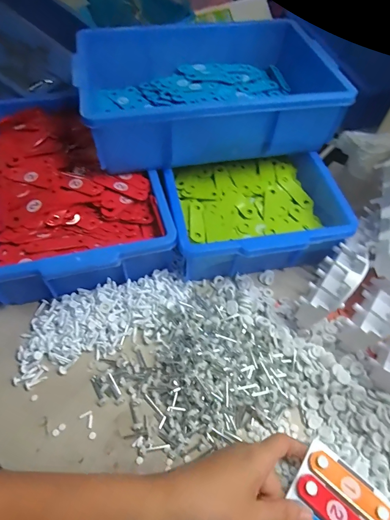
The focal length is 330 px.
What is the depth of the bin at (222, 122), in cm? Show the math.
Edges: (79, 106), (357, 90)
Physical size ≈ 43.1 cm
Size in the image = √((357 - 79)² + (106 - 90)²) = 278 px
Depth = focal length × physical size / size in the image = 330 × 43.1 / 278 = 51.2 cm
